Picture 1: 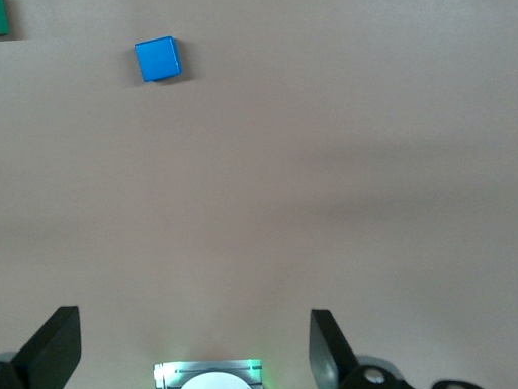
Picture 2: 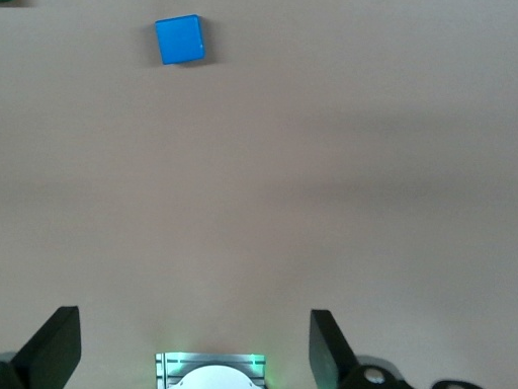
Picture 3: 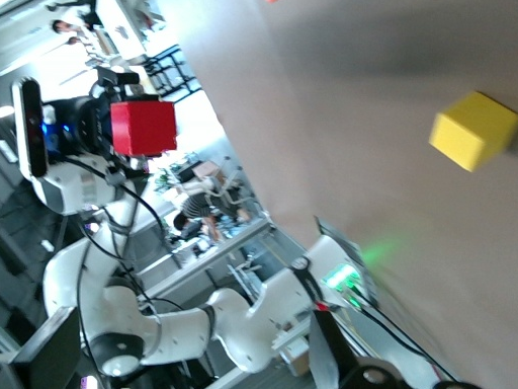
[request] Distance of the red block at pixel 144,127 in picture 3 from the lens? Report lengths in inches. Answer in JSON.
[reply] {"answer_in": 14.6}
